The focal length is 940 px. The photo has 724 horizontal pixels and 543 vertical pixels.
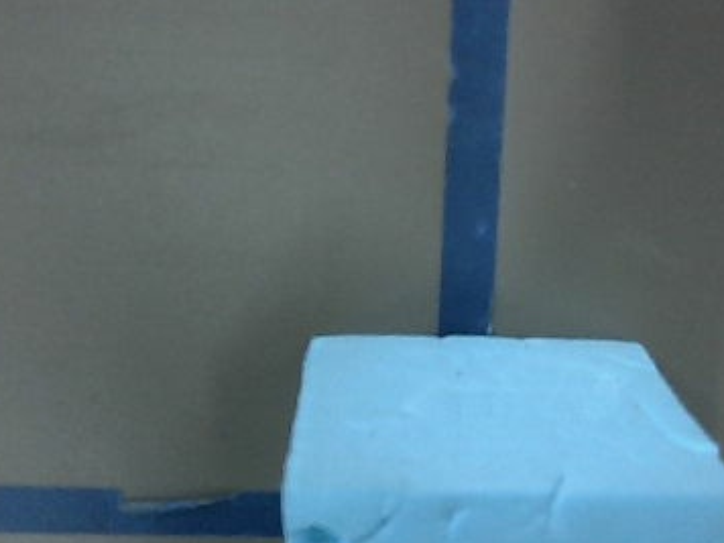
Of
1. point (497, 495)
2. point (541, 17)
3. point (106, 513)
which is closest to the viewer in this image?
point (497, 495)

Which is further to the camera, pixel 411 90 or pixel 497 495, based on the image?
pixel 411 90

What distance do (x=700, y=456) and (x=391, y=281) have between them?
0.067 metres

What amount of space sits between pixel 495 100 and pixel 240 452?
3.23 inches

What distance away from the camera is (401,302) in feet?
0.573

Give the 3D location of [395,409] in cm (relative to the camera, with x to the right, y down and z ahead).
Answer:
(0.5, 2.1, 14.1)

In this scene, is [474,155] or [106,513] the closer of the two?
[474,155]

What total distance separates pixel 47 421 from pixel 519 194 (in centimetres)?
9.9

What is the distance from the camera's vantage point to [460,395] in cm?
14.6

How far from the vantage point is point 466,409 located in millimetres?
141

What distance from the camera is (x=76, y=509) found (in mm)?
188

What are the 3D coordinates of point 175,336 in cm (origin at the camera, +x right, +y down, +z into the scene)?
(-3.4, 1.2, 17.8)

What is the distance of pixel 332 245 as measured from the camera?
0.566 ft

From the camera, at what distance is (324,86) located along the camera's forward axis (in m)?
0.165

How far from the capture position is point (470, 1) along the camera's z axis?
0.527 ft

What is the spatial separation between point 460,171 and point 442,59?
20 mm

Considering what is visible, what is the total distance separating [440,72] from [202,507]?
0.095m

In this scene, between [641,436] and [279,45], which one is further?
[279,45]

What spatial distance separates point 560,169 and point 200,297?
0.070m

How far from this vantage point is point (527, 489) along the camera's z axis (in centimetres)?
11.8

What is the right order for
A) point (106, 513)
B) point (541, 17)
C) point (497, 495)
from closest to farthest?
point (497, 495), point (541, 17), point (106, 513)

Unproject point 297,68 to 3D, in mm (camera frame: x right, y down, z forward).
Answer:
(-11, -35, 165)

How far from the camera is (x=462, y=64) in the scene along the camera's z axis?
0.163m
